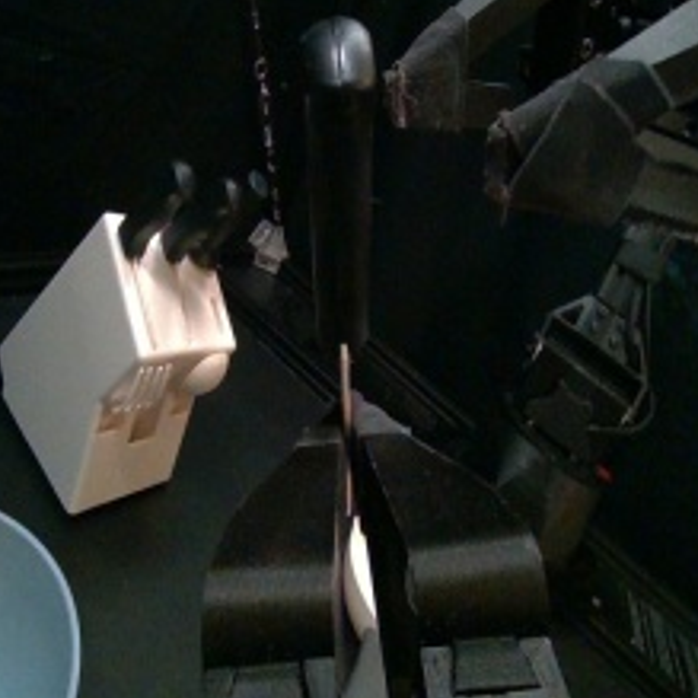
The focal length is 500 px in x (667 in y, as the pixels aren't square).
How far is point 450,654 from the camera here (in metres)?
0.07

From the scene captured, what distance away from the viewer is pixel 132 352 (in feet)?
0.73

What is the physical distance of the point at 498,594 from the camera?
0.235 feet

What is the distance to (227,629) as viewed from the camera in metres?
0.07

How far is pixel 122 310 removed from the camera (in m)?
0.23

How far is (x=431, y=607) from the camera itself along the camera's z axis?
7.1 centimetres

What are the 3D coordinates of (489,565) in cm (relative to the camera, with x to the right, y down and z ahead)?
(2.0, 2.4, 7.3)

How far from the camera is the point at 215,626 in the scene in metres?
0.07

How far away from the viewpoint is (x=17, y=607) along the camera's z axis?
0.19m

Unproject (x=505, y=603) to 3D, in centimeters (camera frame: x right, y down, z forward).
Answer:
(2.2, 2.7, 7.2)

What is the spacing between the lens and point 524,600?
72 millimetres

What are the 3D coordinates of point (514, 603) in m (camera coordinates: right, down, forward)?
(0.024, 0.027, 0.072)
